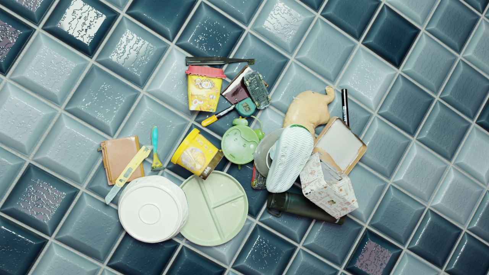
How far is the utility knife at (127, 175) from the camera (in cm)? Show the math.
Edge pixels: (151, 145), (105, 201)
Physical span parallel to the image plane ≈ 20.8 cm
Span in the image = √((151 - 105)² + (201 - 145)²) = 72 px
Focal length ≈ 350 px
Depth = focal length × physical span / span in the image = 350 × 20.8 / 72 = 101.1 cm
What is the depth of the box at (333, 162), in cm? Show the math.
Edge pixels: (360, 139), (314, 203)
Physical span parallel to the image plane ≈ 23.8 cm
Span in the image = √((360 - 314)² + (203 - 139)²) = 79 px
Depth = focal length × physical span / span in the image = 350 × 23.8 / 79 = 105.4 cm
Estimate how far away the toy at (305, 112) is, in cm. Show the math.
Edge pixels: (333, 87), (314, 138)
Physical span parallel to the image plane ≈ 16.9 cm
Span in the image = √((333 - 314)² + (138 - 87)²) = 54 px
Depth = focal length × physical span / span in the image = 350 × 16.9 / 54 = 109.5 cm
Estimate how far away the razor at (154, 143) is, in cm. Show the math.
Edge pixels: (156, 126), (155, 171)
Physical span parallel to the image plane ≈ 13.2 cm
Span in the image = √((156 - 155)² + (171 - 126)²) = 45 px
Depth = focal length × physical span / span in the image = 350 × 13.2 / 45 = 102.7 cm
